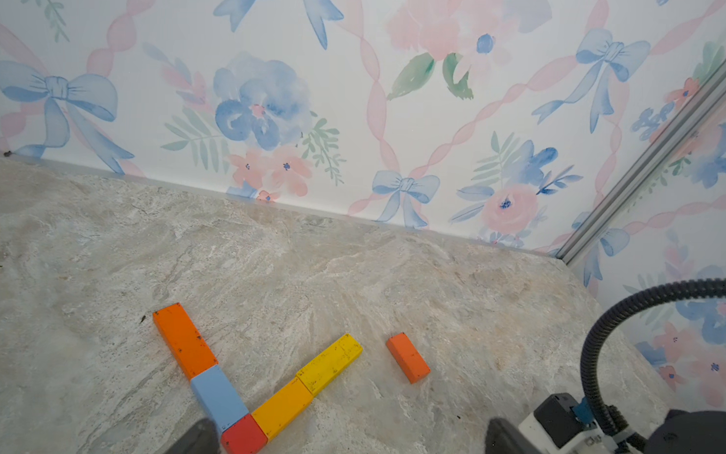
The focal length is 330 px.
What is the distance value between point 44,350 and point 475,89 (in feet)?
2.194

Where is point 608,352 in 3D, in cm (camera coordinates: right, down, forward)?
(45.7, 22.0, 61.6)

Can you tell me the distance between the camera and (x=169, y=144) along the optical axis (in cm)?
53.3

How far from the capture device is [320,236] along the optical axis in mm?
575

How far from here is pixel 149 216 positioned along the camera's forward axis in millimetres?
469

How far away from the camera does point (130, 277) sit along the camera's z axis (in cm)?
38.7

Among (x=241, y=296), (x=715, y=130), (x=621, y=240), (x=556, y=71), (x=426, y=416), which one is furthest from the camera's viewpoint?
(x=621, y=240)

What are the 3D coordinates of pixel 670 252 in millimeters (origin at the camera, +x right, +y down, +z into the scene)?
(631, 51, 690)

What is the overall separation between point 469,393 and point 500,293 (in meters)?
0.253

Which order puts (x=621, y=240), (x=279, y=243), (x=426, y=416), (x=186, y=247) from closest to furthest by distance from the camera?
(x=426, y=416), (x=186, y=247), (x=279, y=243), (x=621, y=240)

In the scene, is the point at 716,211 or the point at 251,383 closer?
the point at 251,383

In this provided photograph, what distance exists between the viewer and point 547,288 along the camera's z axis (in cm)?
71.3

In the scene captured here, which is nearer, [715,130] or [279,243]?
[279,243]

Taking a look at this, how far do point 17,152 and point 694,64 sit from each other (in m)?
1.173

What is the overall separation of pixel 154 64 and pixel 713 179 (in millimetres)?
993

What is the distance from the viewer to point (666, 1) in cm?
57.6

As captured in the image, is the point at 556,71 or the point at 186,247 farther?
the point at 556,71

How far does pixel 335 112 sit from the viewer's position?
56.5 cm

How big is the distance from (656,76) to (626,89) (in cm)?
5.5

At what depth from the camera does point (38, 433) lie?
25.4cm

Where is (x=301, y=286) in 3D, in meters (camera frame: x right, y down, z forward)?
(-0.089, 0.082, 0.471)

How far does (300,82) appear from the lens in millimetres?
528

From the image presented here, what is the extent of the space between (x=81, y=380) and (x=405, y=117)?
551mm
